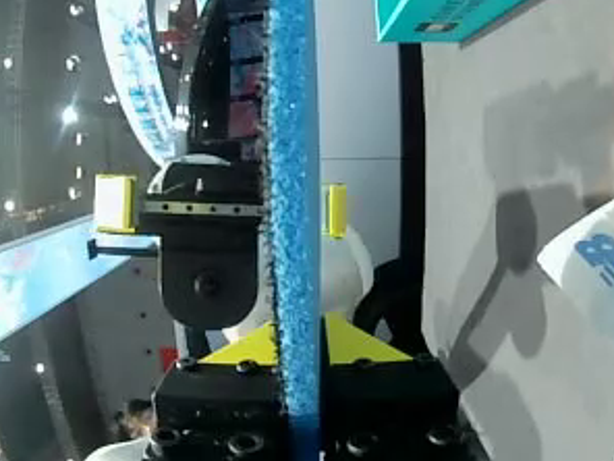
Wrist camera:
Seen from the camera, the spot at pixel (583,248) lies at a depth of 0.125 metres.
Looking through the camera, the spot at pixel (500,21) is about 0.478 metres away.
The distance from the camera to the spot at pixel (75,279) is 6.284 metres.
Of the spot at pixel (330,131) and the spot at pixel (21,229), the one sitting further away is the spot at pixel (21,229).
